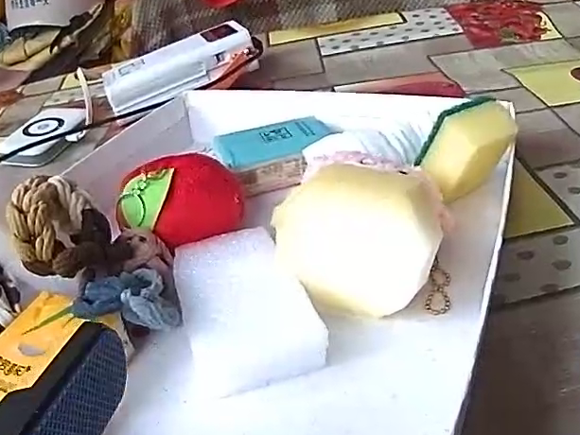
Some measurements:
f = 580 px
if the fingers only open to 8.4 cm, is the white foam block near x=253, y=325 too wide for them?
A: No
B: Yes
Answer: A
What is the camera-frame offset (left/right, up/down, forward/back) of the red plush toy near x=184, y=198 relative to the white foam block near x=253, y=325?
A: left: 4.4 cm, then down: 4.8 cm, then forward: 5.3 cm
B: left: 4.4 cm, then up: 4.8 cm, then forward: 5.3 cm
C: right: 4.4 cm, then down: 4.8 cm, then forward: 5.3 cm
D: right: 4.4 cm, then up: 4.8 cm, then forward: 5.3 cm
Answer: B
